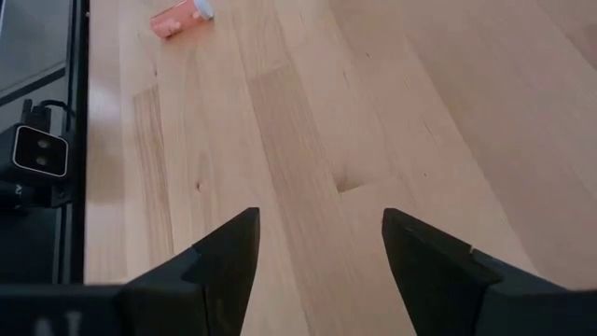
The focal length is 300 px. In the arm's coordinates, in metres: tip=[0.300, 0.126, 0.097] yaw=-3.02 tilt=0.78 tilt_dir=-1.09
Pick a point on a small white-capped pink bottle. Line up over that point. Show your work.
Small white-capped pink bottle: pixel (173, 17)
Where the gripper would land: (363, 247)
Gap right in the picture ≈ -0.178 m
Gap up in the picture ≈ 0.238 m
Picture right, in the arm's axes = (cos(yaw), sin(yaw)) = (cos(-3.02), sin(-3.02)) = (-0.993, -0.121)
Picture up, in the arm's axes = (-sin(yaw), cos(yaw)) = (0.121, -0.993)
Move = gap right × picture right + gap up × picture up = -0.178 × (-0.993, -0.121) + 0.238 × (0.121, -0.993) = (0.206, -0.215) m
Goal = tip + move = (0.300, 0.126) + (0.206, -0.215) = (0.506, -0.089) m
Distance to move = √(0.206² + (-0.215)²) = 0.298 m
Lined up before the move (within 0.02 m)? 0.298 ≥ 0.02, so no
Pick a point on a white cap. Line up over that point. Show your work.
White cap: pixel (208, 14)
Where the gripper would land: (363, 247)
Gap right in the picture ≈ -0.142 m
Gap up in the picture ≈ 0.240 m
Picture right, in the arm's axes = (cos(yaw), sin(yaw)) = (cos(-3.02), sin(-3.02)) = (-0.993, -0.121)
Picture up, in the arm's axes = (-sin(yaw), cos(yaw)) = (0.121, -0.993)
Move = gap right × picture right + gap up × picture up = -0.142 × (-0.993, -0.121) + 0.240 × (0.121, -0.993) = (0.170, -0.221) m
Goal = tip + move = (0.300, 0.126) + (0.170, -0.221) = (0.470, -0.095) m
Distance to move = √(0.170² + (-0.221)²) = 0.279 m
Lined up before the move (within 0.02 m)? 0.279 ≥ 0.02, so no
